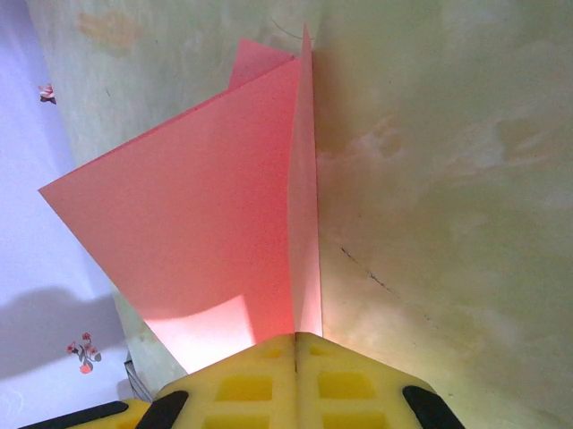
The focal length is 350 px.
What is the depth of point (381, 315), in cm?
10.6
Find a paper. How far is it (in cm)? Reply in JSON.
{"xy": [195, 214], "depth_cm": 13.0}
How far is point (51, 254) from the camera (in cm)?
58.0
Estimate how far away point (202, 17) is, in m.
0.145
